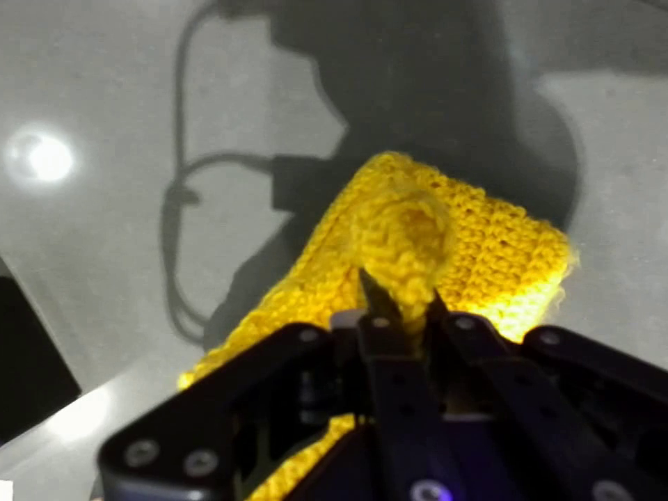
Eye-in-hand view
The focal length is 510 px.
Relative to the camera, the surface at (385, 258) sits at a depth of 15.4 centimetres.
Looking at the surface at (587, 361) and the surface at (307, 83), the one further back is the surface at (307, 83).
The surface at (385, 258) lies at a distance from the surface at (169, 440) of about 8.6 centimetres.
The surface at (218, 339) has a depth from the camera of 31.7 centimetres.
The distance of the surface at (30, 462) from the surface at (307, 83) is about 31.3 centimetres.
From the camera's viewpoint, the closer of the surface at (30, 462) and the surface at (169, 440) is the surface at (169, 440).
